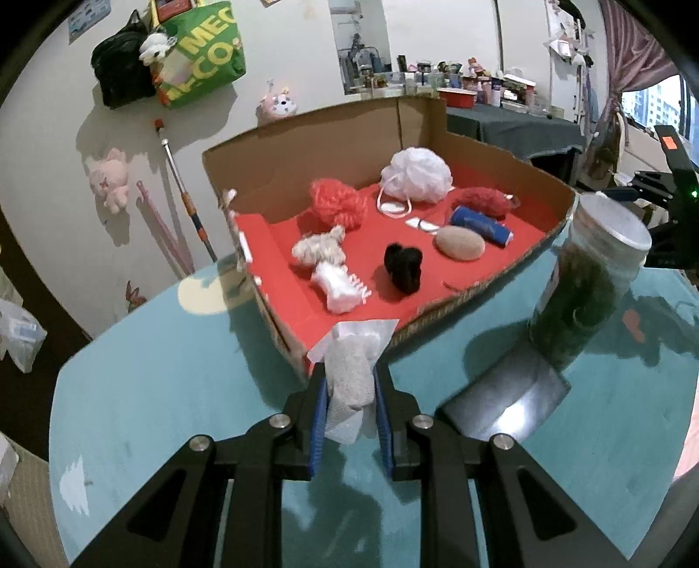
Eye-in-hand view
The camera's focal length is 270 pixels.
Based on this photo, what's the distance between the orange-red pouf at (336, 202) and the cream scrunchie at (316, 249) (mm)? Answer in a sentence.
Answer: The distance separating the orange-red pouf at (336, 202) and the cream scrunchie at (316, 249) is roughly 81 millimetres.
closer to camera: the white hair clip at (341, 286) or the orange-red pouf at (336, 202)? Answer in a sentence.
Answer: Between the white hair clip at (341, 286) and the orange-red pouf at (336, 202), the one closer to the camera is the white hair clip.
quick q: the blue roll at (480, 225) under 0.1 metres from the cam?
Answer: No.
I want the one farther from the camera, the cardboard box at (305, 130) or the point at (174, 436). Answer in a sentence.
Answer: Ranking the cardboard box at (305, 130) and the point at (174, 436) by depth, the farther comes out as the cardboard box at (305, 130).
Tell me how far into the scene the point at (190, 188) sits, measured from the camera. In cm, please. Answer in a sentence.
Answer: The distance between the lens and the point at (190, 188) is 91.5 centimetres.
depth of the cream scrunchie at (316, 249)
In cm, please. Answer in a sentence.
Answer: The cream scrunchie at (316, 249) has a depth from the camera of 23.4 centimetres.
